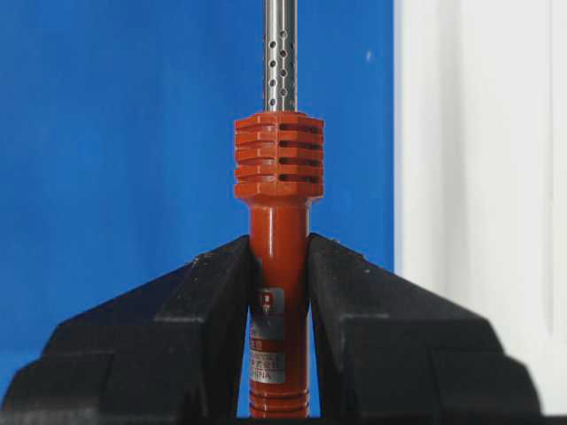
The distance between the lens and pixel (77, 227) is twenty-eight centimetres.
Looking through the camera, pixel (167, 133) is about twenty-nine centimetres away.
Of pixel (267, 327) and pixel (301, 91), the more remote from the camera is pixel (301, 91).
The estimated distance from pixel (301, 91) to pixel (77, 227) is thirteen centimetres.
